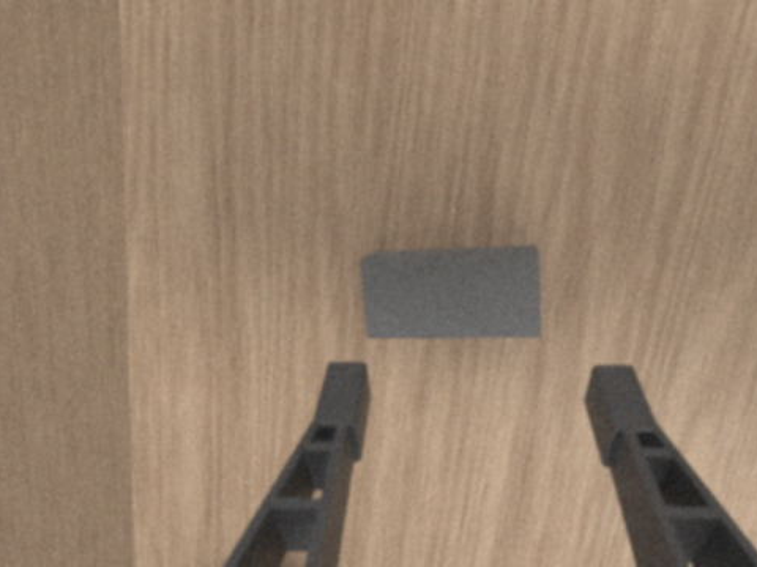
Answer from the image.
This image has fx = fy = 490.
To grasp point [357, 230], the jaws have to slide left.
To grasp point [388, 558], the jaws have to slide left.
To grasp point [525, 462], the jaws have to slide right.
Right now, the block is 66 millimetres from the gripper tips.
The forward offset of point [388, 558] from the gripper's fingertips along the tool axis is 26 millimetres.
The axial distance from the jaws to point [525, 462] is 43 millimetres.
